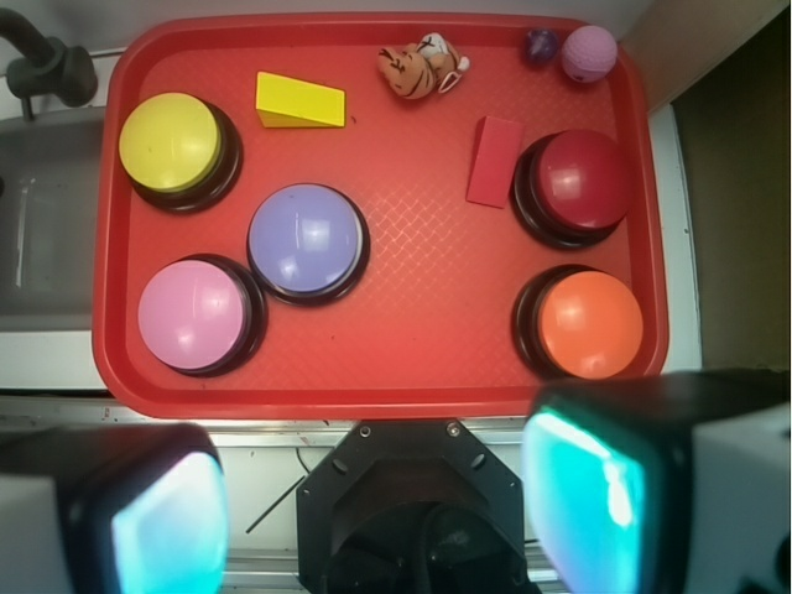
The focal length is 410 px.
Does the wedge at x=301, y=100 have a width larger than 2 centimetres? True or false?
True
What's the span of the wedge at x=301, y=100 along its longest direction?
Around 6.3 centimetres long.
